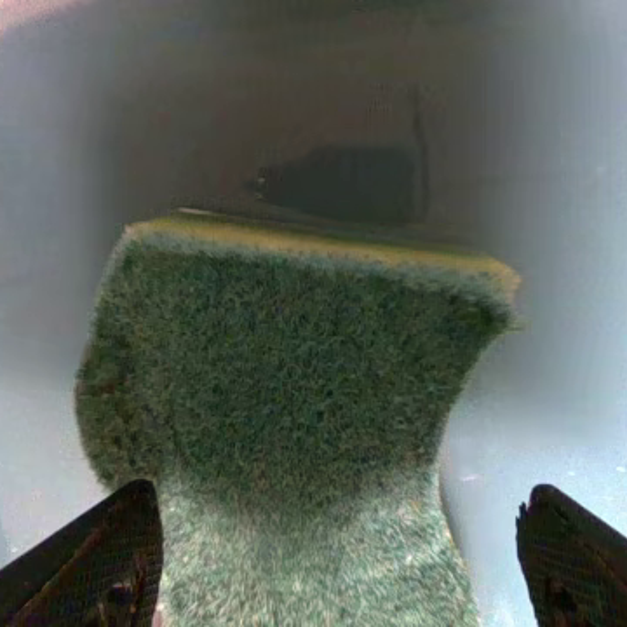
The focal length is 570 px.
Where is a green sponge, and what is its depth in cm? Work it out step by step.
Position in the image: (295, 418)
Endpoints: (75, 408), (437, 449)
Size in pixels = sqrt((437 - 75)**2 + (449 - 408)**2) = 364 px
True size ~ 6.0 cm
Depth = focal length * true size / size in pixels = 570 * 6.0 / 364 = 9.4 cm
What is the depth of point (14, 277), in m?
0.11
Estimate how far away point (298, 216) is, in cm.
10.9
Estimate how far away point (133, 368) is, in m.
0.09
